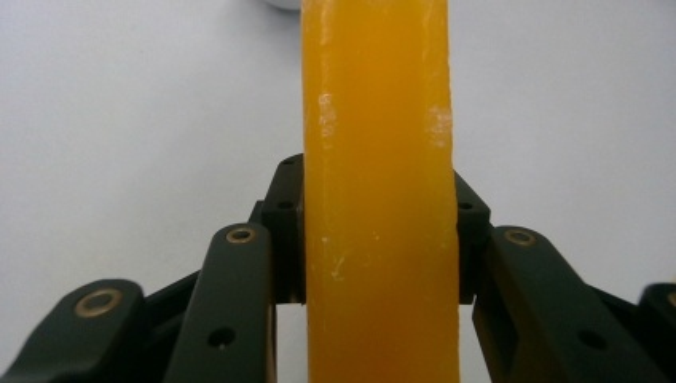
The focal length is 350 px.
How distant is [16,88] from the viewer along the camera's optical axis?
0.761 ft

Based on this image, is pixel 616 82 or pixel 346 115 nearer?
pixel 346 115

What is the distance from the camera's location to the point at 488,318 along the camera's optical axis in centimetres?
7.6

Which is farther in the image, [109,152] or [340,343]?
[109,152]

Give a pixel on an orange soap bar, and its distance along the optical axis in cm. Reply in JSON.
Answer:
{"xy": [380, 192], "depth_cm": 7.5}

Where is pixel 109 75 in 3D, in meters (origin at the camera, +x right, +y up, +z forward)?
(-0.156, 0.079, 0.235)

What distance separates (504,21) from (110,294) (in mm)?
279

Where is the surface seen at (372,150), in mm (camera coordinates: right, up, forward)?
(8, 9, 75)

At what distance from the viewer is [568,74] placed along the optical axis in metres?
0.23

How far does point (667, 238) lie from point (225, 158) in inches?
10.74

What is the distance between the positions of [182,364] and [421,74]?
0.232 feet

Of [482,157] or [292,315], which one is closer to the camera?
[292,315]

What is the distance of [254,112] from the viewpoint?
0.747 ft

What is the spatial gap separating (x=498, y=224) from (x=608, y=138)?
0.317 ft

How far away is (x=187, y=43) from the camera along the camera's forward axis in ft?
0.79

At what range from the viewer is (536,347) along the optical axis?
0.178 feet

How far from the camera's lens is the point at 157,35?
0.24 meters

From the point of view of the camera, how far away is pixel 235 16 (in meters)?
0.25
